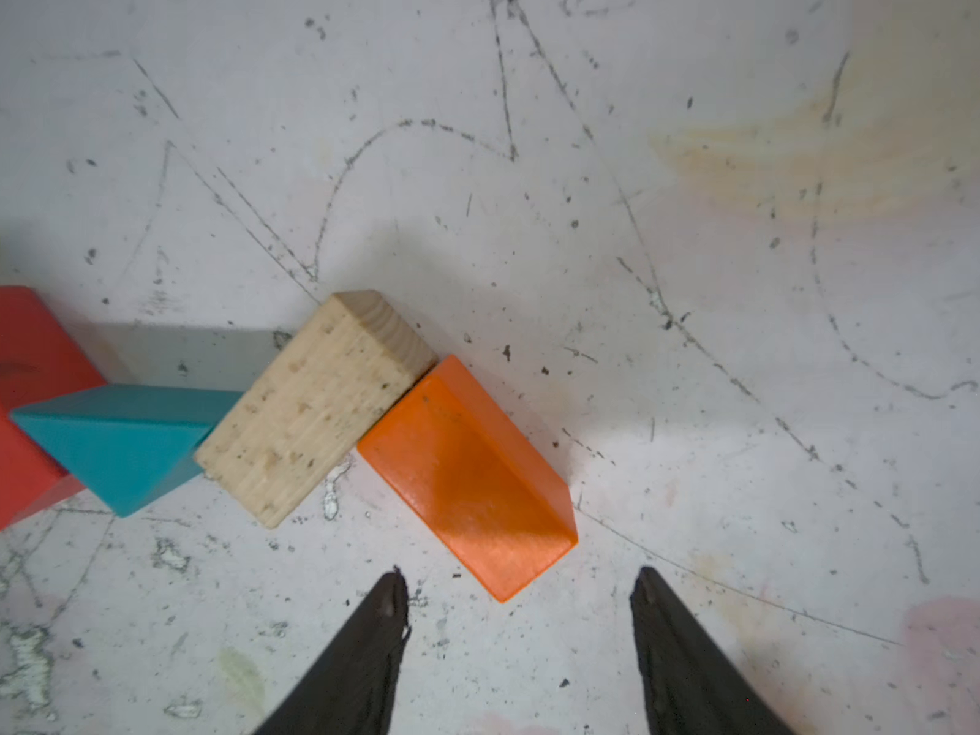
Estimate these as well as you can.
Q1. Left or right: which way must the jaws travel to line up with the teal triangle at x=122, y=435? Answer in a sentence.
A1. Compared with the jaws, the teal triangle at x=122, y=435 is off to the left.

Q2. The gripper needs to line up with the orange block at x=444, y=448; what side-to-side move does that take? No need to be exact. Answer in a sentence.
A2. For the fingers to line up with the orange block at x=444, y=448, the hand should shift 2 cm left.

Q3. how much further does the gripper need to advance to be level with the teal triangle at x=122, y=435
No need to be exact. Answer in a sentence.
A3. The approach-axis offset between the TCP and the teal triangle at x=122, y=435 is 3 cm.

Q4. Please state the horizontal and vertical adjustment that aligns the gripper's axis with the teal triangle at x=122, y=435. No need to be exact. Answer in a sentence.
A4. It's 11 cm left and 2 cm up in the gripper's frame.

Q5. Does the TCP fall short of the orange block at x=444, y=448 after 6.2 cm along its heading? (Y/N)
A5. N

